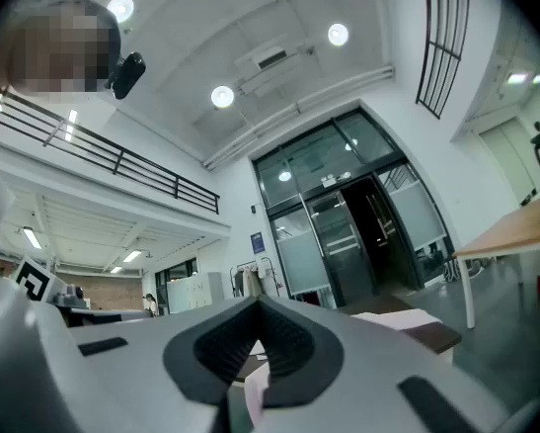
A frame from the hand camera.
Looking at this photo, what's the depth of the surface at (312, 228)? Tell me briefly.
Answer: It's about 3.09 metres away.
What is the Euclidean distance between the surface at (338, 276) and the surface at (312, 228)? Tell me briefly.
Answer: That's roughly 1.09 metres.
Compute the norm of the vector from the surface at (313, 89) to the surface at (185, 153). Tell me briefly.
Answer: Somewhere around 4.00 metres.
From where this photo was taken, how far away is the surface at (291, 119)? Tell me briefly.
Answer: 3.68 metres, roughly.
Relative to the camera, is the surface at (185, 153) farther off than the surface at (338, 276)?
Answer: yes
